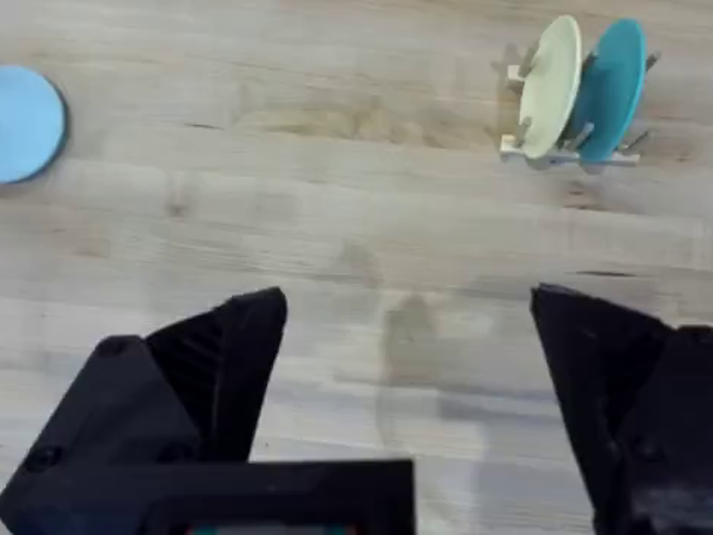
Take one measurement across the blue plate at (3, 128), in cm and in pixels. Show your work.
Physical size ≈ 11.5 cm
Edges: (4, 66), (4, 182)
Size in the image = 182 - 66 = 116 px
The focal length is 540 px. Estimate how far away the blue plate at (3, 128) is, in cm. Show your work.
Distance from the camera = focal length * physical size / size in the image = 540 * 11.5 / 116 = 53.5 cm
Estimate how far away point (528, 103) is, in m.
0.495
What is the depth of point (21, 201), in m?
0.517
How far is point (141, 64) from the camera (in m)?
0.528
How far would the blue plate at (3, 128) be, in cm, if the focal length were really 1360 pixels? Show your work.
Distance from the camera = focal length * physical size / size in the image = 1360 * 11.5 / 116 = 134.8 cm
